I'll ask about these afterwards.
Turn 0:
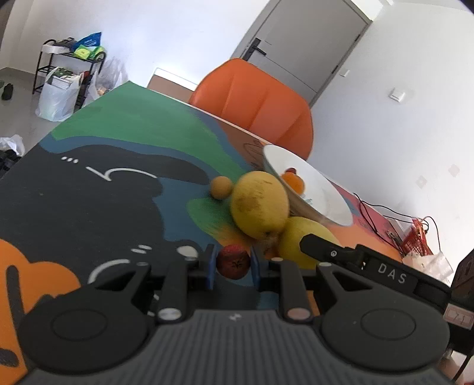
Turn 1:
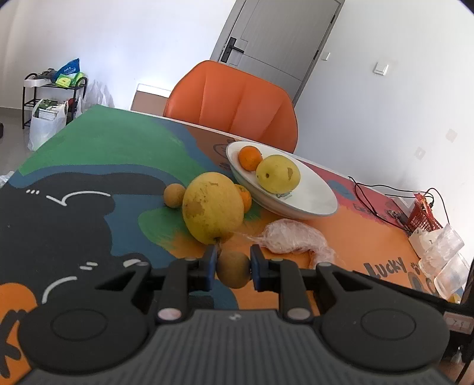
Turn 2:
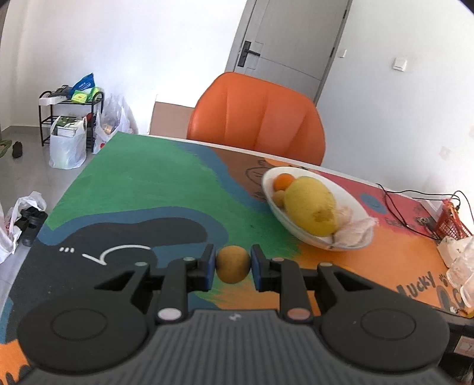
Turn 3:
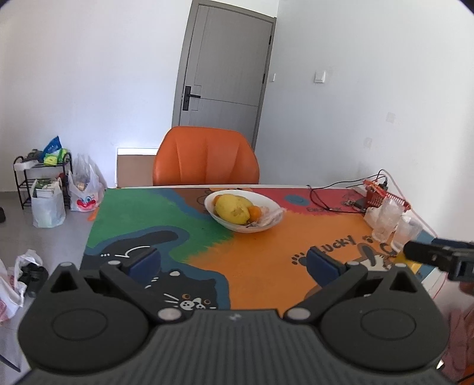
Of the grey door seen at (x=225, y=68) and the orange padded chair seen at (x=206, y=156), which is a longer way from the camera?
The grey door

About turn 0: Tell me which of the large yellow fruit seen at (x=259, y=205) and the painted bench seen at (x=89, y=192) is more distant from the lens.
The large yellow fruit

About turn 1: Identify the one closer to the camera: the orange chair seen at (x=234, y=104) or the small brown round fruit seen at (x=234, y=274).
The small brown round fruit

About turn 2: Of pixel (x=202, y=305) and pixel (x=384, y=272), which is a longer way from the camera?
Pixel (x=384, y=272)

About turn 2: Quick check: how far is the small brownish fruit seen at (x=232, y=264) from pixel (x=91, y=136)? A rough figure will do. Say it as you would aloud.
Seventy-five inches

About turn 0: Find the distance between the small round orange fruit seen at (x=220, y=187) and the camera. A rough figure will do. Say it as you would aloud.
Ten inches

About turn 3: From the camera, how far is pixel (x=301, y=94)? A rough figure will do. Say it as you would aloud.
Sixty inches

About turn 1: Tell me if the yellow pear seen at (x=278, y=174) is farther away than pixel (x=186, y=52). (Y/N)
N

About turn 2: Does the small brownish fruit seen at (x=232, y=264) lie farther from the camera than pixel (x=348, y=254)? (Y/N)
N

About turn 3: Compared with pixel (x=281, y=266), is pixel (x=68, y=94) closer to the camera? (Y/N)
N

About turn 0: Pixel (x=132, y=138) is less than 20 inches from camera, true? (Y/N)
Y

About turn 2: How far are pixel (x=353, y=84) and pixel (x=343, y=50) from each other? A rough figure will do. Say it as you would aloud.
Sixteen inches

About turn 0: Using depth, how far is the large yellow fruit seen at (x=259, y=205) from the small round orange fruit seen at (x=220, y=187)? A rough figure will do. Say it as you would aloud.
Two inches

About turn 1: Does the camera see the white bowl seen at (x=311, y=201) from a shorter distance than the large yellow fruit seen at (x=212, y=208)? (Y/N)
N

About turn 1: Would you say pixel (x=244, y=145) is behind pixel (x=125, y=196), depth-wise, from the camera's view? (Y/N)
Y

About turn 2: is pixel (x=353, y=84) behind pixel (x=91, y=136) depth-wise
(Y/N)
N

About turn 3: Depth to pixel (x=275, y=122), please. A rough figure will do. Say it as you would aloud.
Seventy-five inches

